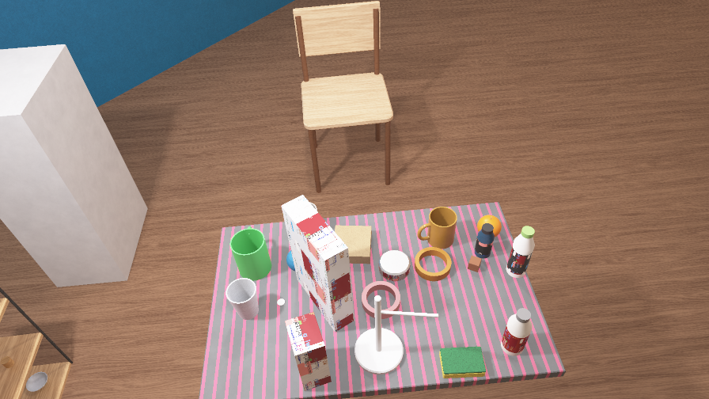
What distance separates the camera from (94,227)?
2.104 metres

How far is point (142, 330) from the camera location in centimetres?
218.2

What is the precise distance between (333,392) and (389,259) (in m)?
0.378

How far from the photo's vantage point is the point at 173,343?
2.132 meters

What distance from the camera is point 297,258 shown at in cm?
124.9

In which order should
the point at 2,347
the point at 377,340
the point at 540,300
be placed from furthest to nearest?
the point at 540,300 → the point at 2,347 → the point at 377,340

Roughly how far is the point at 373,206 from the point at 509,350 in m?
1.523

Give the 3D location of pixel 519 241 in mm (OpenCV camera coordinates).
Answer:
(413, 106, 1252)

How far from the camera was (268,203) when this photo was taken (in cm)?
268.8

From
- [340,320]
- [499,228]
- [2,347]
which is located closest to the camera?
[340,320]

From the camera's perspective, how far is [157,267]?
2.417 metres

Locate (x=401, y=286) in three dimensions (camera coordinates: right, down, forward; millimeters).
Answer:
(125, 233, 1331)

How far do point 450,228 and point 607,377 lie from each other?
1117mm

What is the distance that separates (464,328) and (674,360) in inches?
50.48

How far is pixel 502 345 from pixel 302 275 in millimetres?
517

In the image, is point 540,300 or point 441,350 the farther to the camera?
point 540,300

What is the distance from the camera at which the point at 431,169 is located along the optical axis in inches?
110.68

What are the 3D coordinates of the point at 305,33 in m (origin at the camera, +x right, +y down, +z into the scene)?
(-0.245, -0.822, 2.477)

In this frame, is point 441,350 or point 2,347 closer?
point 441,350

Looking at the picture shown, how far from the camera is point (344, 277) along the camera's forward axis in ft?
3.666

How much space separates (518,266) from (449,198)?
1367 millimetres

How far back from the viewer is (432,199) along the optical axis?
2653mm
